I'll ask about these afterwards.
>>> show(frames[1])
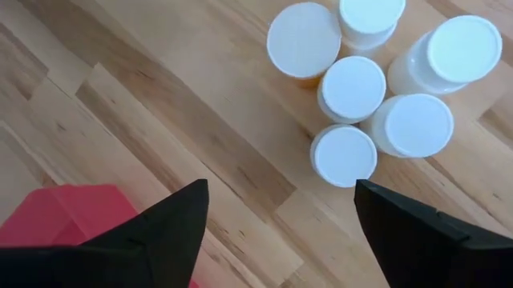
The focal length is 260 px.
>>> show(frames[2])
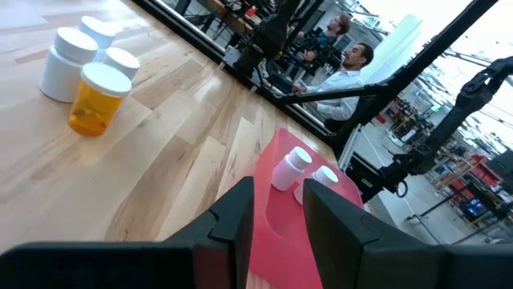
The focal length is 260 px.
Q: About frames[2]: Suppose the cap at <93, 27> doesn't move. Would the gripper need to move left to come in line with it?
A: Yes.
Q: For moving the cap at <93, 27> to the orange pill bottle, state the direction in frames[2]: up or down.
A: down
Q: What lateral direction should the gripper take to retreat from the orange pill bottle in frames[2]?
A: right
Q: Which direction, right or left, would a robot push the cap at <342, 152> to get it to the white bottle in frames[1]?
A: right
